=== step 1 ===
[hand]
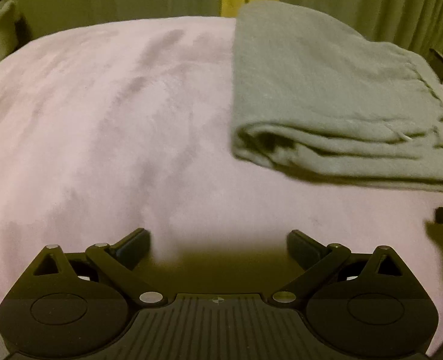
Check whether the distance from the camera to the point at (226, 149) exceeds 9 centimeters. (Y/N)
Y
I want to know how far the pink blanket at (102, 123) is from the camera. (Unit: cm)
The estimated depth of the pink blanket at (102, 123) from the camera is 21.3 centimeters.
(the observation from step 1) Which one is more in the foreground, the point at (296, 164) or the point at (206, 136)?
Measured from the camera, the closer of the point at (296, 164) and the point at (206, 136) is the point at (296, 164).
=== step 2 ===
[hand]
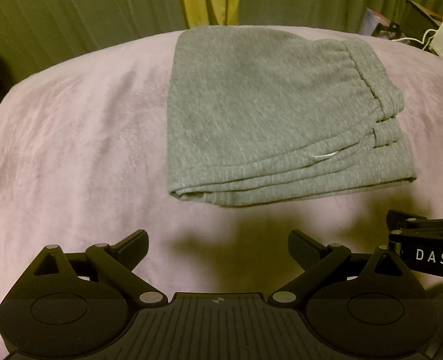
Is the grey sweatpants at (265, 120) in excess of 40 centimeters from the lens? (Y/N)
N
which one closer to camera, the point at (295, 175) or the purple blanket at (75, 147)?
Out of the point at (295, 175) and the purple blanket at (75, 147), closest to the camera is the point at (295, 175).
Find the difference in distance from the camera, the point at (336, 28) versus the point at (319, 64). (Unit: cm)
Along the depth axis, the point at (336, 28) lies beyond the point at (319, 64) by 73.5 centimeters.
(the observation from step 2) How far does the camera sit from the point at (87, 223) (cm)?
The depth of the point at (87, 223) is 27.3 centimeters.
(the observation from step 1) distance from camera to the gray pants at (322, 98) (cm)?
Looking through the camera, the gray pants at (322, 98) are about 19.3 centimeters away.
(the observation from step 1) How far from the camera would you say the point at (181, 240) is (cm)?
The picture puts the point at (181, 240) at a depth of 16.6 centimeters.
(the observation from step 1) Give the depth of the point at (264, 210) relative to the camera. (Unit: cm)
In camera coordinates, the point at (264, 210) has a depth of 18.6 centimeters.
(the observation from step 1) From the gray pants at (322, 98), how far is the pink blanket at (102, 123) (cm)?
The distance of the gray pants at (322, 98) from the pink blanket at (102, 123) is about 22.8 centimeters.
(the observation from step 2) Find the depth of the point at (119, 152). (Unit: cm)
Relative to the camera, the point at (119, 152) sits at a depth of 31.1 centimeters.
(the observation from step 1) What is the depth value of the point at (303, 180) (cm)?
Measured from the camera, the point at (303, 180) is 20.4 centimeters away.
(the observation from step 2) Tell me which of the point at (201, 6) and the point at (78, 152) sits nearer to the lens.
Measured from the camera, the closer of the point at (201, 6) and the point at (78, 152) is the point at (78, 152).
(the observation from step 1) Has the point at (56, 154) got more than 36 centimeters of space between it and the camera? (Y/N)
N
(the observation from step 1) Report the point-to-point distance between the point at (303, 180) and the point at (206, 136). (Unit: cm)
The vector from the point at (303, 180) to the point at (206, 136) has a length of 10.1 centimeters.
